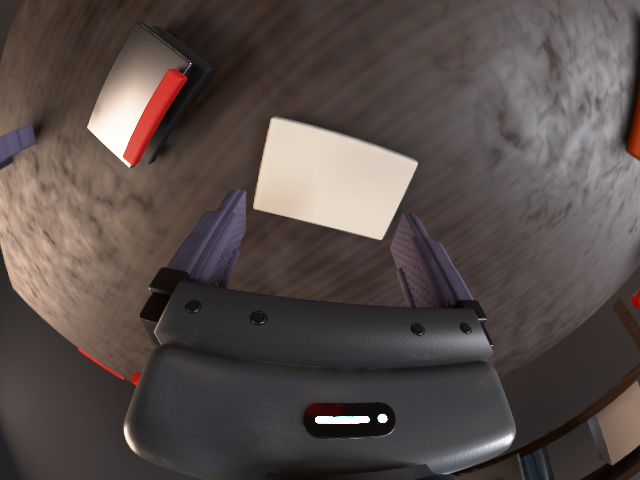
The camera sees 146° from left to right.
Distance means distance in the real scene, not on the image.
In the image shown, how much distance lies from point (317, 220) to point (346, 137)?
7.5 cm

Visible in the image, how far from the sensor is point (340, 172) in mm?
191

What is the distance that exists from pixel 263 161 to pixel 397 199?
0.114m

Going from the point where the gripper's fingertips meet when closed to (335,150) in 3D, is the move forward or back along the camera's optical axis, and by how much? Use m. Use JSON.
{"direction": "forward", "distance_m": 0.028}

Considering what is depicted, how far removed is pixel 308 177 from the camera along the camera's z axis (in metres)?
0.194

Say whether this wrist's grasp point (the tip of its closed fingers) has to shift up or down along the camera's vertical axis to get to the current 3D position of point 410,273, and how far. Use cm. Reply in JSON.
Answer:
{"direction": "down", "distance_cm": 3.0}

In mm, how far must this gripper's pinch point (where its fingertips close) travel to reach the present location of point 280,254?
109

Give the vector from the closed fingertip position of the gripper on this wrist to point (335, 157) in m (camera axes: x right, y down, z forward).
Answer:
(0.010, -0.051, 0.031)

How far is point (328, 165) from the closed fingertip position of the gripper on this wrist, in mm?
57

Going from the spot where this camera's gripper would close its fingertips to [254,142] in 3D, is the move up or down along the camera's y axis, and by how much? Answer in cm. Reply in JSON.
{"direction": "up", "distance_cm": 6.6}

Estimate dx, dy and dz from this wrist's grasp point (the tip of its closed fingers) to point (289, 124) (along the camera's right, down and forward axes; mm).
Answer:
(-24, -72, 16)

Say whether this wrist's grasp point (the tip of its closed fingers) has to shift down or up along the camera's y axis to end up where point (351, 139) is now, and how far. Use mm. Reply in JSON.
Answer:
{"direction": "up", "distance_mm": 63}

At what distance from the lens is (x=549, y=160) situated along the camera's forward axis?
0.594 ft

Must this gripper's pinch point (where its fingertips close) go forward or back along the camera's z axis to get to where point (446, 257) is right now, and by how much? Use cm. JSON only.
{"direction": "back", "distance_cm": 3.9}

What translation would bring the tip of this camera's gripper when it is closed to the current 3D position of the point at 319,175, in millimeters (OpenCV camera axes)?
(-2, -38, 40)

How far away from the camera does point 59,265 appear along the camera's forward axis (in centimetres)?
27.1

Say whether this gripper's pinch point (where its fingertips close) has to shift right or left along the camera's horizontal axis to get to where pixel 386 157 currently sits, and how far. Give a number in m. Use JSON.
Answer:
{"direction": "right", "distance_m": 0.050}

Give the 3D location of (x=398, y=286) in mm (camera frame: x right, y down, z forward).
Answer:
(90, 54, 277)

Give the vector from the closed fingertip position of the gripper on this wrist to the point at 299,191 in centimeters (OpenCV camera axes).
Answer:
(-1.8, -2.7, 4.8)

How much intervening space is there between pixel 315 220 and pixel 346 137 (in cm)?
7.6
